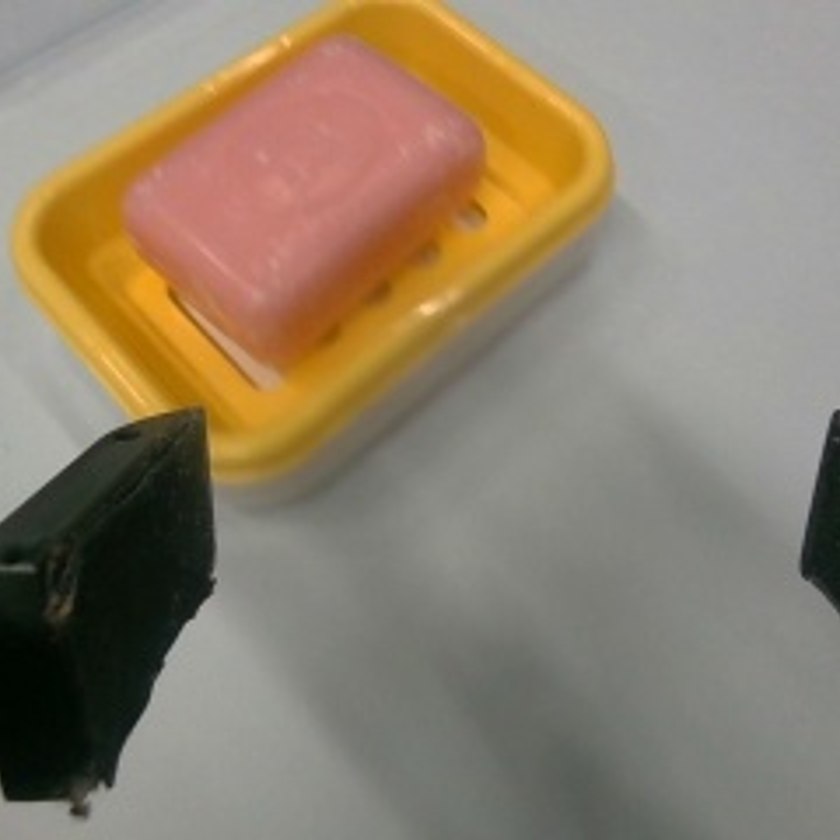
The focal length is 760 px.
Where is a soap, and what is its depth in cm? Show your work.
Location: (302, 183)
Edge pixels: (183, 300), (423, 84)
Apparent span = √((423 − 183)² + (300 − 84)²) = 323 px
Physical span ≈ 7.7 cm
Depth = focal length × physical span / apparent span = 760 × 7.7 / 323 = 18.1 cm
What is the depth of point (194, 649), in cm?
17.1
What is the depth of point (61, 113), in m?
0.232
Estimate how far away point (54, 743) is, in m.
0.066
